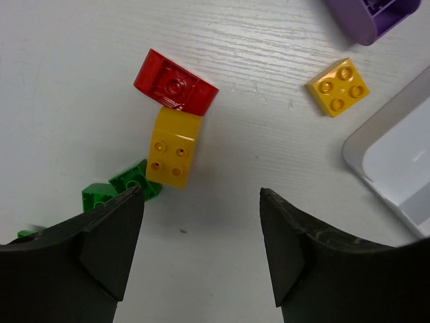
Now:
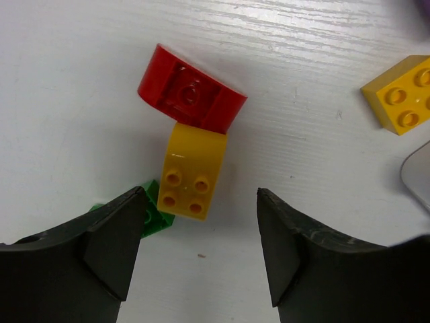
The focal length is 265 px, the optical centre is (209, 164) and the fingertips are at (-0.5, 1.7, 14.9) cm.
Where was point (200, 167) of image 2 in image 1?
[180, 139]
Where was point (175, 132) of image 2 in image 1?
[161, 113]
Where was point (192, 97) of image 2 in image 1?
[175, 88]
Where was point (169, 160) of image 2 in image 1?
[156, 134]
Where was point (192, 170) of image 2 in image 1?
[174, 141]
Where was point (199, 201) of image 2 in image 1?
[179, 166]
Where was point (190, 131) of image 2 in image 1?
[173, 112]
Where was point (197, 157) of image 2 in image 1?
[178, 131]
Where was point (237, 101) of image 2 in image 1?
[211, 92]
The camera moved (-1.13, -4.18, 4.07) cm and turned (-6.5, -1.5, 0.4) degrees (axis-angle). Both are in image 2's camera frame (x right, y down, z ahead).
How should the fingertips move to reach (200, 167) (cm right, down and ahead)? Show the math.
In image 1: (180, 139)
Lens distortion: small
Without the rotation = (180, 139) rotated by (6.5, 1.5, -0.4) degrees = (186, 108)
Parallax in y = 108 - 167 = -59 px
Pixels from centre = 108 - 164 = -56 px
Depth = (focal length * move down - pixels from centre * move ahead) / parallax = (265 * (-4.18) - (-56) * 4.07) / (-59) = (-1107.7 - (-227.92)) / (-59) = -879.78 / (-59) = 14.9 cm
Right of the camera = (x - centre x) * depth / focal length = (200 - 209) * 14.9 / 265 = -0.5 cm
Down from the camera = (y - centre y) * depth / focal length = (167 - 164) * 14.9 / 265 = 0.2 cm
From the fingertips = (right, down, depth) - fingertips = (-0.5, 0.2, 14.9) - (-0.5, 1.7, 14.9) = (0.0, -1.5, 0.0) cm
Would the fingertips close on that exact spot? maybe
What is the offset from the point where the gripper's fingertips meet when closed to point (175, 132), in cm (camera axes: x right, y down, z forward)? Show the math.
In image 1: (161, 113)
Lens distortion: small
Without the rotation = (161, 113) rotated by (6.5, 1.5, -0.4) degrees = (166, 82)
Parallax in y = 82 - 132 = -50 px
Pixels from centre = 82 - 164 = -82 px
Depth = (focal length * move down - pixels from centre * move ahead) / parallax = (265 * (-4.18) - (-82) * 4.07) / (-50) = (-1107.7 - (-333.74)) / (-50) = -773.96 / (-50) = 15.5 cm
Right of the camera = (x - centre x) * depth / focal length = (175 - 209) * 15.5 / 265 = -2.0 cm
Down from the camera = (y - centre y) * depth / focal length = (132 - 164) * 15.5 / 265 = -1.9 cm
From the fingertips = (right, down, depth) - fingertips = (-2.0, -1.9, 15.5) - (-0.5, 1.7, 14.9) = (-1.5, -3.6, 0.6) cm
Would the fingertips close on that exact spot? no
